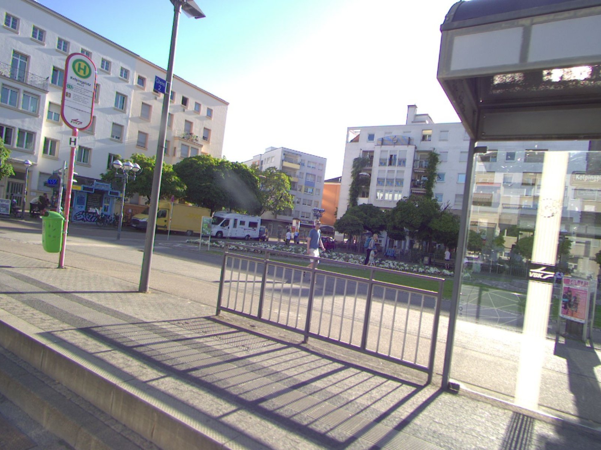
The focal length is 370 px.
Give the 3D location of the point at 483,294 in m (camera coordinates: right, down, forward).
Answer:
(6.56, 2.41, 12.87)

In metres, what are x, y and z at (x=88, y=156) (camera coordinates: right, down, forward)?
(-21.76, -6.76, 39.59)

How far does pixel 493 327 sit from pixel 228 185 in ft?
114

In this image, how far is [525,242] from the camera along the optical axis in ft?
90.9

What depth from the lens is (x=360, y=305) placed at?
8375 mm

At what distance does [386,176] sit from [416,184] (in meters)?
4.60

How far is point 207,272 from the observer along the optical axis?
35.8ft

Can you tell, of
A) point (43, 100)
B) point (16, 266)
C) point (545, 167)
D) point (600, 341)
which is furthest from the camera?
point (43, 100)

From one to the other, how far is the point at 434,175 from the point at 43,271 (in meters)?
50.3

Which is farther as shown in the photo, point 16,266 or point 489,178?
point 489,178

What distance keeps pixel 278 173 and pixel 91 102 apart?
68.8 meters

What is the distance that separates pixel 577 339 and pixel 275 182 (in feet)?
209

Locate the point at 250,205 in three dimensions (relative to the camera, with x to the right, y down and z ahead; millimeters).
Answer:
(-5551, -2097, 41663)

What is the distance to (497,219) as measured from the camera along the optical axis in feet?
152

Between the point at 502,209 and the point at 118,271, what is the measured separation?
157 feet

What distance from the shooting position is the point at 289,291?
9052 millimetres

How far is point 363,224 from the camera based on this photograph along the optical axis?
133 ft

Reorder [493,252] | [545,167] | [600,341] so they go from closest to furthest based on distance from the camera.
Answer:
1. [545,167]
2. [600,341]
3. [493,252]

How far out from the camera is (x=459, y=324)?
24.9 feet

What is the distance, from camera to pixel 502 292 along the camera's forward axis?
1416cm

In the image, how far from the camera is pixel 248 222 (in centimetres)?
3984

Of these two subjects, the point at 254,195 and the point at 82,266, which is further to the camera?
the point at 254,195
